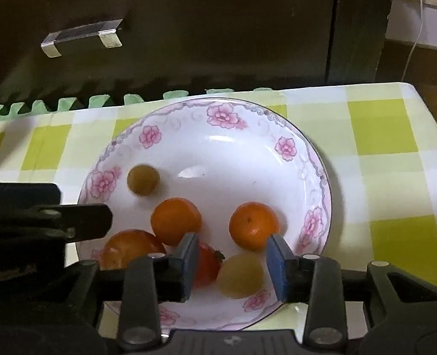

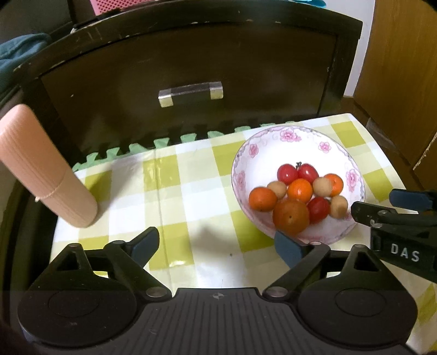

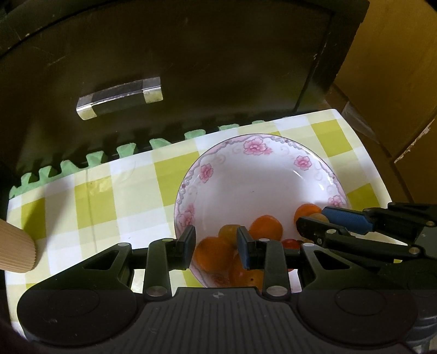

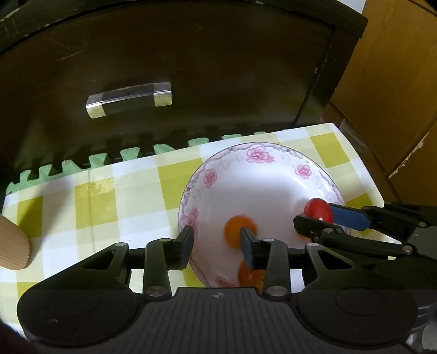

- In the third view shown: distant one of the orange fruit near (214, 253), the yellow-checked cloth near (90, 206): The yellow-checked cloth
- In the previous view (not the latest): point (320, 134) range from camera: 26 centimeters
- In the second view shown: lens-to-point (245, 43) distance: 22 centimeters
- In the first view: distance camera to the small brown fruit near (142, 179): 25 centimeters
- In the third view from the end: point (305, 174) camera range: 24 centimeters
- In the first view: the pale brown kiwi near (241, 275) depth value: 18 centimeters
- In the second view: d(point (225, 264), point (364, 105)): 89 centimeters
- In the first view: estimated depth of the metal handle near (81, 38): 25 centimeters
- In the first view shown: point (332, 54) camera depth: 25 centimeters
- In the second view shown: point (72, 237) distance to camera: 24 centimeters
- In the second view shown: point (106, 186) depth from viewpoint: 29 centimeters
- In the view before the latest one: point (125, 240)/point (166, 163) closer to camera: Point (125, 240)
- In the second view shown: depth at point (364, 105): 67 centimeters
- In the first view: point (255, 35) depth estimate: 25 centimeters
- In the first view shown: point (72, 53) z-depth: 27 centimeters
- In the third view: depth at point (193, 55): 16 centimeters
